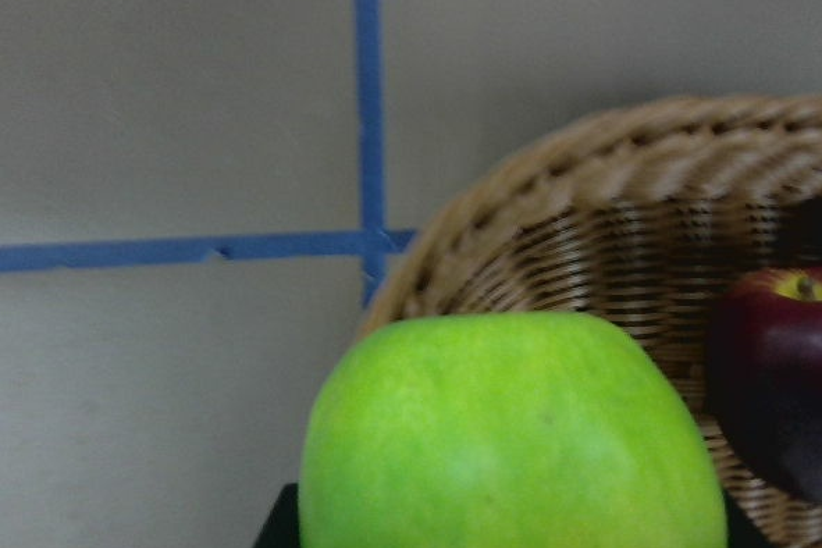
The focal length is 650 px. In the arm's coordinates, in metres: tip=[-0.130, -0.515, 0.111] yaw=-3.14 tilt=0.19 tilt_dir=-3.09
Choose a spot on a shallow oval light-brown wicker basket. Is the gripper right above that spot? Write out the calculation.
Shallow oval light-brown wicker basket: pixel (626, 217)
Going straight down, the gripper lands at: (495, 499)
Offset right in the picture ≈ 0.078 m
Offset up in the picture ≈ 0.066 m
Picture right, in the arm's axes = (cos(yaw), sin(yaw)) = (cos(-3.14), sin(-3.14)) = (-1.000, -0.002)
Picture up, in the arm's axes = (-sin(yaw), cos(yaw)) = (0.002, -1.000)
Move = offset right * picture right + offset up * picture up = 0.078 * (-1.000, -0.002) + 0.066 * (0.002, -1.000) = (-0.078, -0.066) m
Goal = tip + move = (-0.130, -0.515) + (-0.078, -0.066) = (-0.208, -0.581) m
Length of the move = sqrt((-0.078)^2 + (-0.066)^2) = 0.102 m
Lined up (within 0.02 m)? 0.102 >= 0.02, so no
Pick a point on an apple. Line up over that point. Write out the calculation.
Apple: pixel (495, 455)
Going straight down, the gripper lands at: (495, 499)
Offset right in the picture ≈ -0.006 m
Offset up in the picture ≈ 0.022 m
Picture right, in the arm's axes = (cos(yaw), sin(yaw)) = (cos(-3.14), sin(-3.14)) = (-1.000, -0.002)
Picture up, in the arm's axes = (-sin(yaw), cos(yaw)) = (0.002, -1.000)
Move = offset right * picture right + offset up * picture up = -0.006 * (-1.000, -0.002) + 0.022 * (0.002, -1.000) = (0.006, -0.022) m
Goal = tip + move = (-0.130, -0.515) + (0.006, -0.022) = (-0.124, -0.537) m
Length of the move = sqrt(0.006^2 + (-0.022)^2) = 0.023 m
Already lined up (within 0.02 m)? 0.023 >= 0.02, so no
